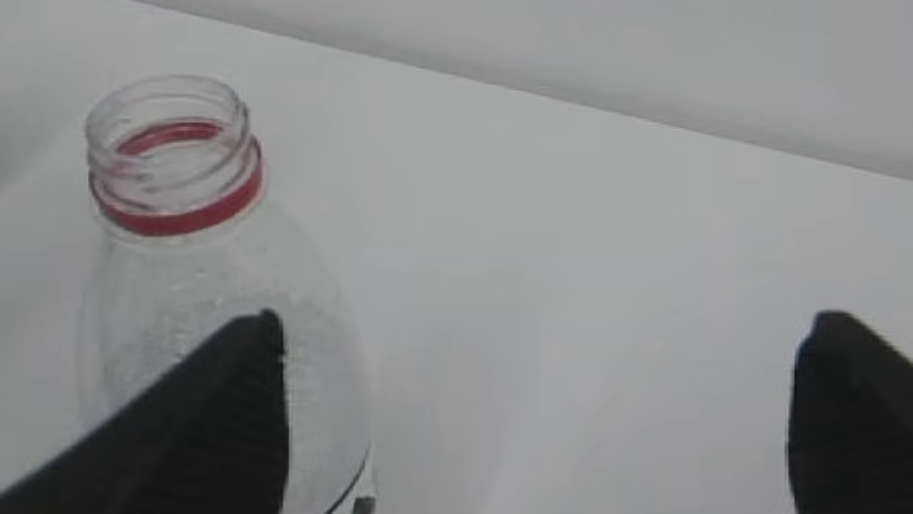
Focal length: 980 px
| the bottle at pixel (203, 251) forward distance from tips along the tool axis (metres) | 0.067 |
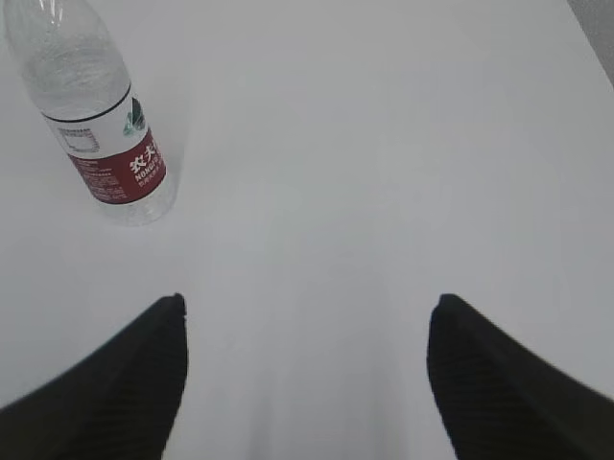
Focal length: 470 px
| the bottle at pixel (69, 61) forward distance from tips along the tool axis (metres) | 0.197 |
